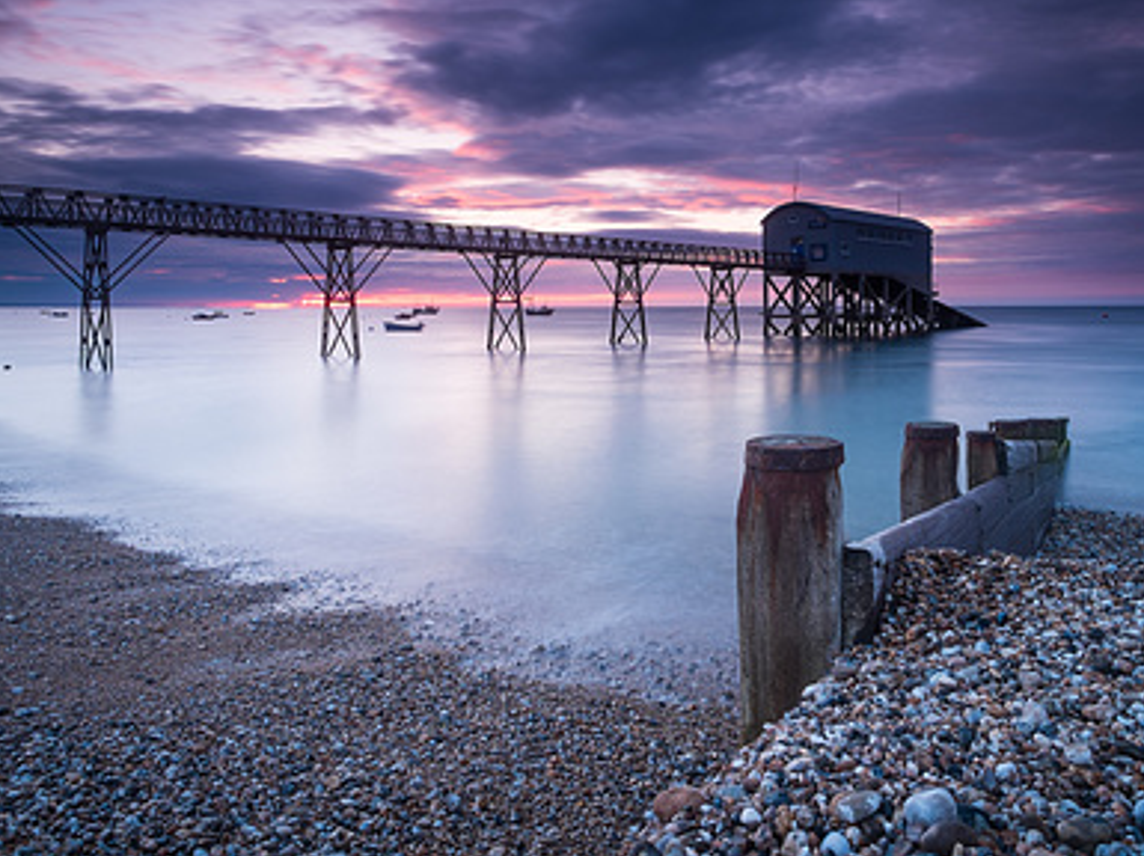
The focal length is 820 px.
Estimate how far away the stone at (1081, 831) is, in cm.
246.3
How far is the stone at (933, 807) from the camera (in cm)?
258.4
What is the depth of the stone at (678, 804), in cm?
296.5
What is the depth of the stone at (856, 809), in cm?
265.4
